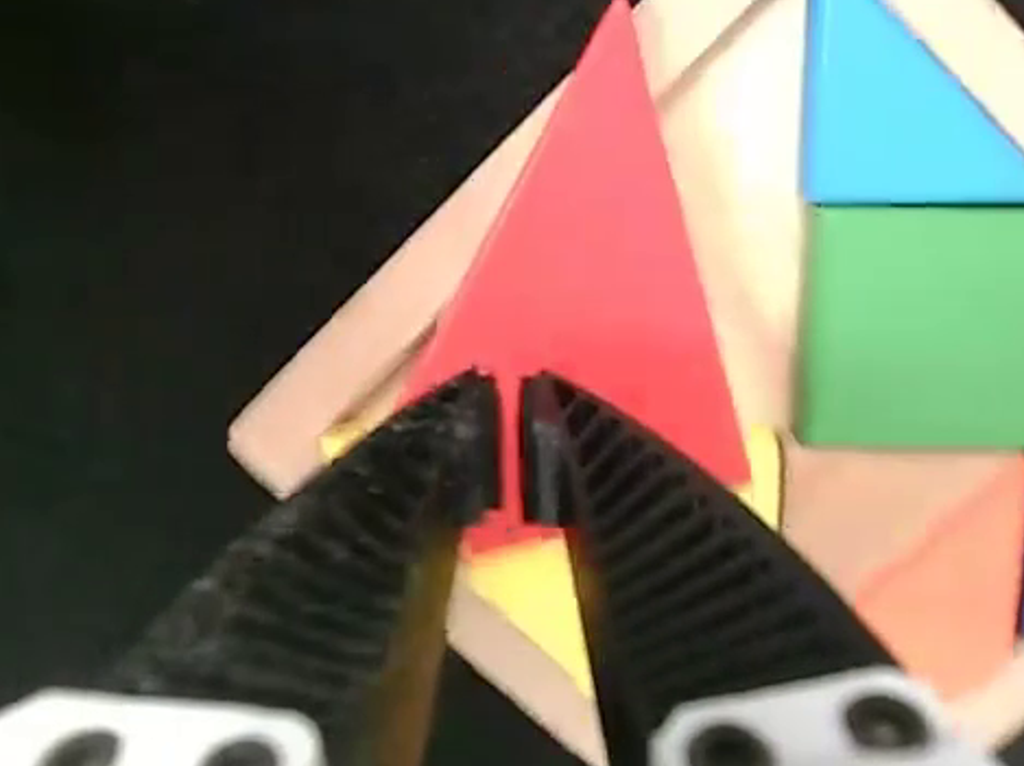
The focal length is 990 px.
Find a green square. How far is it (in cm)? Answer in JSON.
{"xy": [933, 306], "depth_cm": 14.5}
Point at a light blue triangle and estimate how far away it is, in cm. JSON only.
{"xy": [898, 132], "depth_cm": 14.1}
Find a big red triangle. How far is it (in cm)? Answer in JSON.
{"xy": [579, 289], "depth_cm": 14.4}
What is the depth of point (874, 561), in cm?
16.0
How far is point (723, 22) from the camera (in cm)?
13.8
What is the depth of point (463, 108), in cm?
14.5
